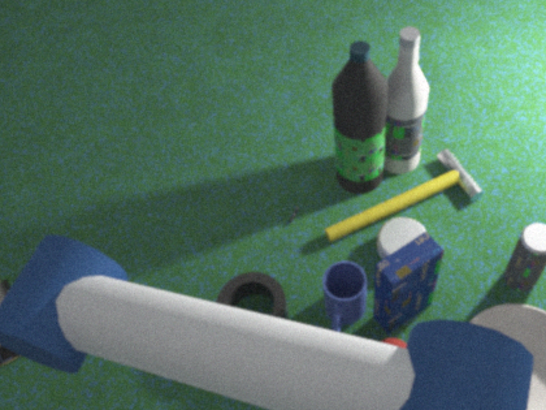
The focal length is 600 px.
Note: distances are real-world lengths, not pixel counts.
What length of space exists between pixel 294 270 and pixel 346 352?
520 mm

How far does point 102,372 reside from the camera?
96.7cm

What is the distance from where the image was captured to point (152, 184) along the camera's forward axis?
1.166 meters

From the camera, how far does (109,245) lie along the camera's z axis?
110.0 cm

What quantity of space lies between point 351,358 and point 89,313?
0.913 feet

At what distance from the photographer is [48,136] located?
1.268 m

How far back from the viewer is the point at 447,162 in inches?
42.63

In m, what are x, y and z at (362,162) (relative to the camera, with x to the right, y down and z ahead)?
(0.153, -0.073, 1.015)

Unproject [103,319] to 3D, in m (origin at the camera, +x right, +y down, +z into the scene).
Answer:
(-0.168, 0.114, 0.608)

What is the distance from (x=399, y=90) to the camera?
3.106ft

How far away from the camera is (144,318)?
590 mm

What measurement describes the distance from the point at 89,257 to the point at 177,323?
15.4 cm

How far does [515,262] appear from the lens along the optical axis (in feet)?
2.953

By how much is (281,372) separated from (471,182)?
2.173 ft

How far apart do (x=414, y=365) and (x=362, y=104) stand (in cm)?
50.8

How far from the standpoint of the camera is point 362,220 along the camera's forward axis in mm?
1036

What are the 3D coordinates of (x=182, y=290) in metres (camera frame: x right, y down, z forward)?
(-0.153, 0.146, 1.030)
